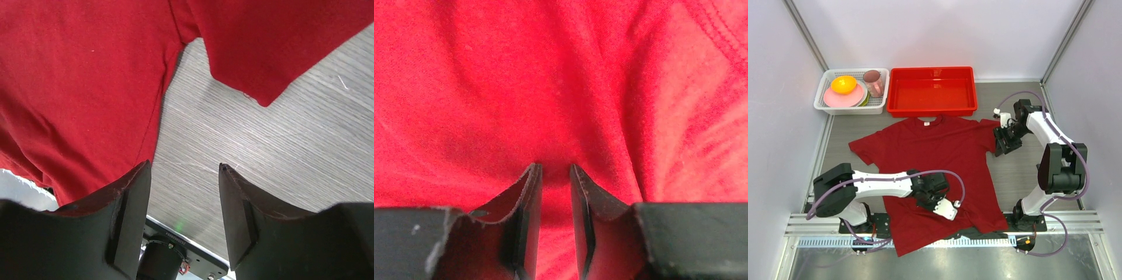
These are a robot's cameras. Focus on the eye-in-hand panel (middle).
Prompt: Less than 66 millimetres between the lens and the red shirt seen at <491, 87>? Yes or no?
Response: No.

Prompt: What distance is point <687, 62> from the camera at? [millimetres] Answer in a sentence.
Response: The camera is separated from point <687, 62> by 110 millimetres.

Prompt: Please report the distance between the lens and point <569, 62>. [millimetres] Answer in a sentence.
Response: The z-distance from the camera to point <569, 62> is 113 millimetres.

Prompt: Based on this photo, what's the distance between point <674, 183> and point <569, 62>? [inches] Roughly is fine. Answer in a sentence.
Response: A string stretched from point <674, 183> to point <569, 62> would measure 4 inches.

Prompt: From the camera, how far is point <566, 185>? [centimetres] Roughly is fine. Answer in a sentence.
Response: Along the camera's viewing axis, point <566, 185> is 15 centimetres out.

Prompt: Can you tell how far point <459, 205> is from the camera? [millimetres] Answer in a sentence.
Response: Point <459, 205> appears at a camera distance of 164 millimetres.

